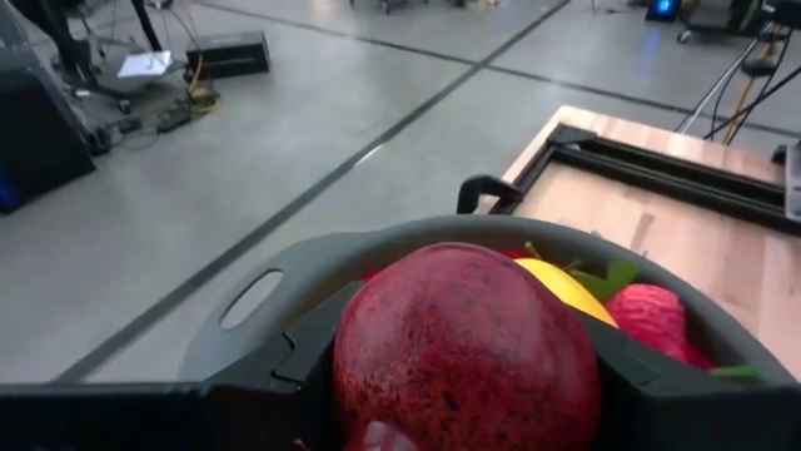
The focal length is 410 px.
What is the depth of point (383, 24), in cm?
359.4
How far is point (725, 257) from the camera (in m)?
0.459
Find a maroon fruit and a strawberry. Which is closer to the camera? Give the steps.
Maroon fruit: at (466, 367), depth ≈ 6.0 cm
Strawberry: at (646, 311), depth ≈ 15.3 cm
Comparison: 6.0 < 15.3
Closer to the camera: maroon fruit
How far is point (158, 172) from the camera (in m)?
2.119
